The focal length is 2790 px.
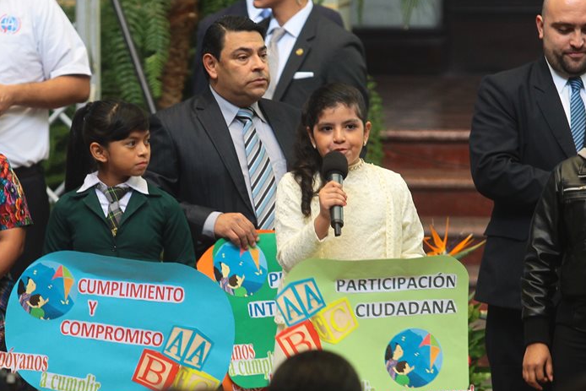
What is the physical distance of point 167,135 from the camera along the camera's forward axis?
11.4 m

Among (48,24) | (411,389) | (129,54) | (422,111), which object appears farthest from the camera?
(422,111)

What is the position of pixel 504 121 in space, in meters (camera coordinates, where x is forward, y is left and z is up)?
(10.97, -0.83, 0.29)

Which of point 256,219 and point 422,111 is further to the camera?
point 422,111

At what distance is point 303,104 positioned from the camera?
1264cm

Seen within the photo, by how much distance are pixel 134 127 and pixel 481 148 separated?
1410 millimetres

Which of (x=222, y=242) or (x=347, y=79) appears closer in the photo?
(x=222, y=242)

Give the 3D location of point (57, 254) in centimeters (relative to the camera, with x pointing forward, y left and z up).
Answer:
(1011, 85, -21)

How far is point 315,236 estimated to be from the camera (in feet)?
32.5

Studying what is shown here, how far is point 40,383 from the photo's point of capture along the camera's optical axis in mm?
10053

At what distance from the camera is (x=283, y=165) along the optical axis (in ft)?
37.5

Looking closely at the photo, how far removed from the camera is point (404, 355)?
1004cm

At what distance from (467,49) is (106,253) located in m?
15.6

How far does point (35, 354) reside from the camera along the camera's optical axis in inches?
397

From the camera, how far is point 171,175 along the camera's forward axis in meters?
11.4

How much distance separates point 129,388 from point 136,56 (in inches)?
242

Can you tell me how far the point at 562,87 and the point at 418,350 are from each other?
147cm

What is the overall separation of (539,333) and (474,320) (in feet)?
13.6

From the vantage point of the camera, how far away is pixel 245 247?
10.7 m

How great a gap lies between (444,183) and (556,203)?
28.5ft

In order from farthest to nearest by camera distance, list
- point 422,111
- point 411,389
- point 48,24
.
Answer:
point 422,111 → point 48,24 → point 411,389

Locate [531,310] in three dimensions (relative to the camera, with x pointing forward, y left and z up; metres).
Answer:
(10.05, -0.86, -0.41)
